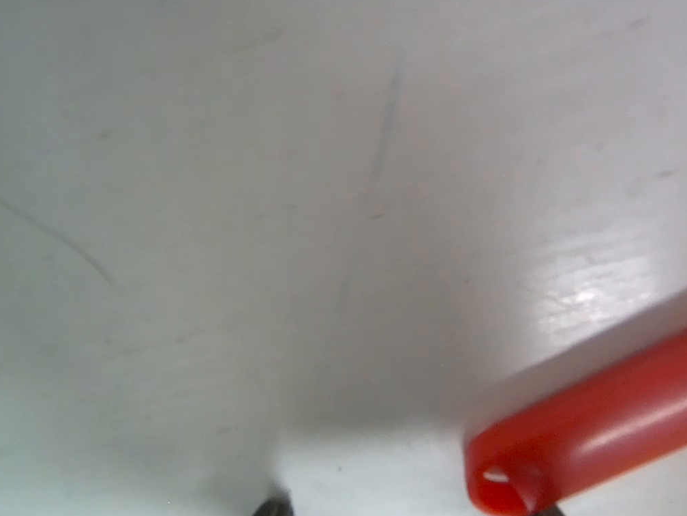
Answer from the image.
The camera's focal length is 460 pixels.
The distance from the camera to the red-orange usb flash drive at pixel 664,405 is 7 cm.
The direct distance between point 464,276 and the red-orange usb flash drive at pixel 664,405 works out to 4 cm.
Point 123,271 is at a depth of 7 cm.
